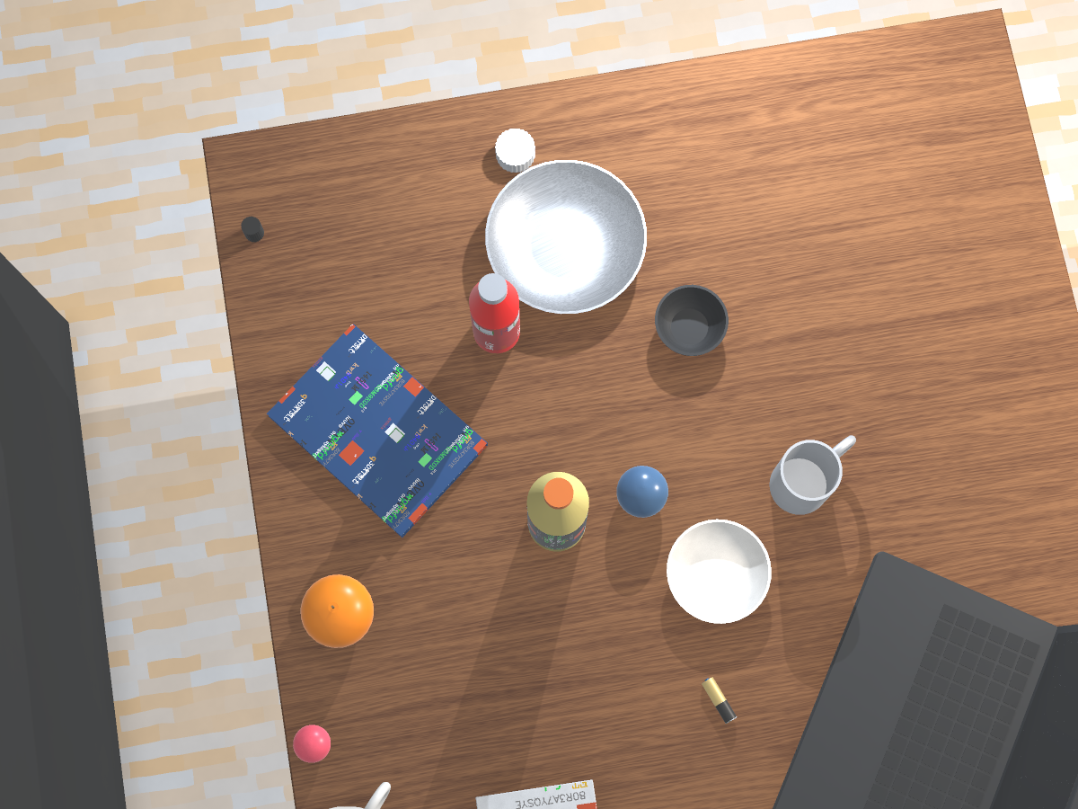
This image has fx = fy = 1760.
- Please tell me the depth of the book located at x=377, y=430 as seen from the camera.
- around 6.4 ft
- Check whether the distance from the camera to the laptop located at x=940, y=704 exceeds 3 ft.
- yes
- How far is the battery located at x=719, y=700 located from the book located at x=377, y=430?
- around 1.6 ft
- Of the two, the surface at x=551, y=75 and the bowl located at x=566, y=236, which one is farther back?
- the surface at x=551, y=75
